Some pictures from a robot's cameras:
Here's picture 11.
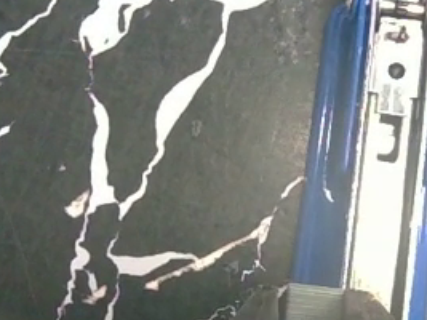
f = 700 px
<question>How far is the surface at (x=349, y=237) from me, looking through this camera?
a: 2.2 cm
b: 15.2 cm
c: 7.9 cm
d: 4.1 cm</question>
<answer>b</answer>
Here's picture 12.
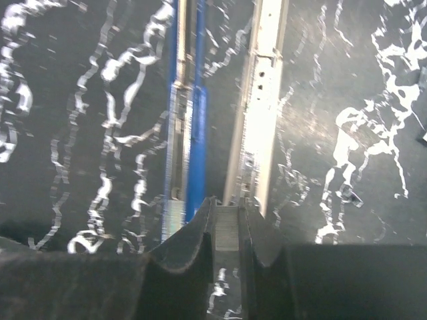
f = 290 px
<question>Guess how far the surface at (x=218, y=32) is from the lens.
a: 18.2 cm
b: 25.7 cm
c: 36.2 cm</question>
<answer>b</answer>
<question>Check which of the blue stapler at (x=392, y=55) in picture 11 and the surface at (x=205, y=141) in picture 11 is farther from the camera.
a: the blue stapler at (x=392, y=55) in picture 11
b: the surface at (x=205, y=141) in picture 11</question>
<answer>b</answer>
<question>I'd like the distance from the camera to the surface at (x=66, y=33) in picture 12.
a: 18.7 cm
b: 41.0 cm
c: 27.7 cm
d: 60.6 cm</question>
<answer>c</answer>
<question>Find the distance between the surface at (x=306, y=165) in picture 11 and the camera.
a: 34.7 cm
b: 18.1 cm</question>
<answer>b</answer>
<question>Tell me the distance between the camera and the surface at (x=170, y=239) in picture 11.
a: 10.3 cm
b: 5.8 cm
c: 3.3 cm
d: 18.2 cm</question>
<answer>d</answer>
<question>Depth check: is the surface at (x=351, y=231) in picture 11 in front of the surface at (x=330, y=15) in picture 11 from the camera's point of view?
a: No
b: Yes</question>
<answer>b</answer>
